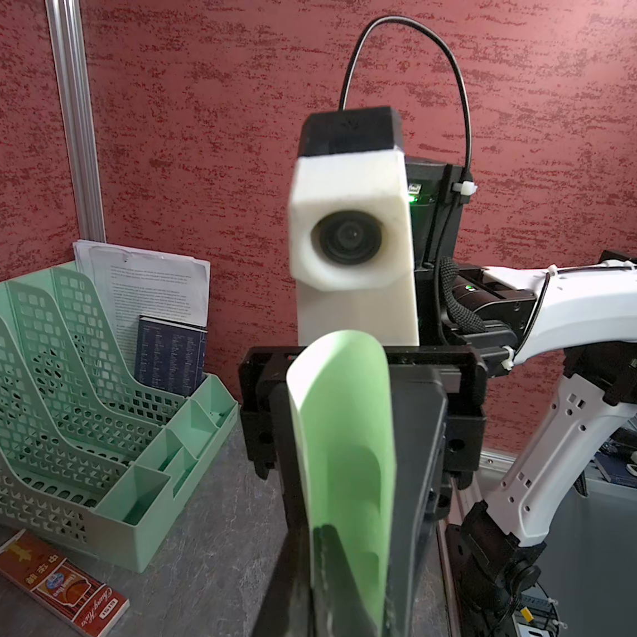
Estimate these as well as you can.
If the arm drove the camera straight at either of the red packet at pixel (83, 601) or the dark blue booklet at the same speed, which would leave more time to stop before impact?

the dark blue booklet

If you cut the picture in two and binned the half without the dark blue booklet, which half, right or left, did you bin?

right

If the photo were flipped horizontally, which side would the red packet at pixel (83, 601) be on, left or right?

right

